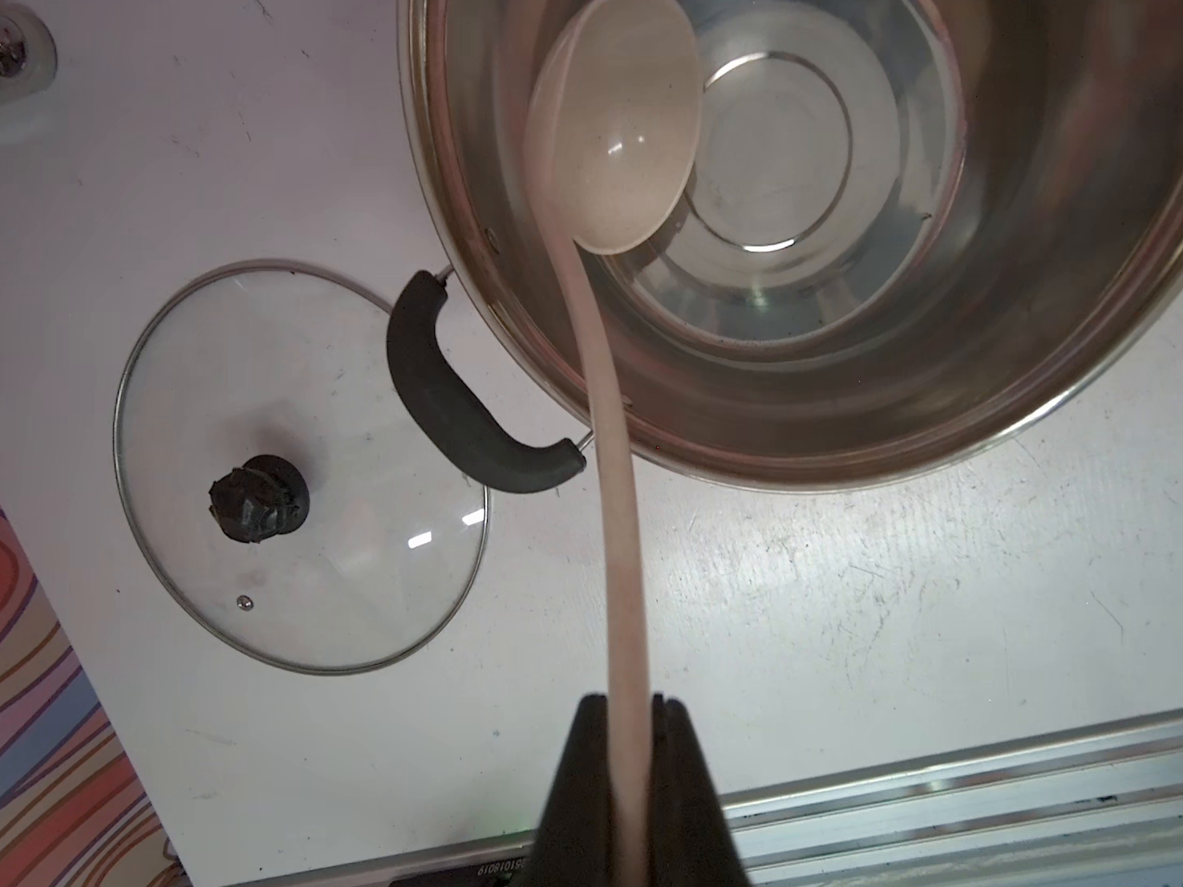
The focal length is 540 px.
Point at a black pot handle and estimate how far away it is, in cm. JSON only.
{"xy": [518, 468], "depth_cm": 18.7}
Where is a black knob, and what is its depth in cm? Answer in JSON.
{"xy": [261, 496], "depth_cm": 29.4}
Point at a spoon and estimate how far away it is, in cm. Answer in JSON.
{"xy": [614, 115], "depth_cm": 21.6}
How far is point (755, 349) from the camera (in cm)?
29.9
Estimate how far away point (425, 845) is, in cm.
39.3
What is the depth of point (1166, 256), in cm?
17.2
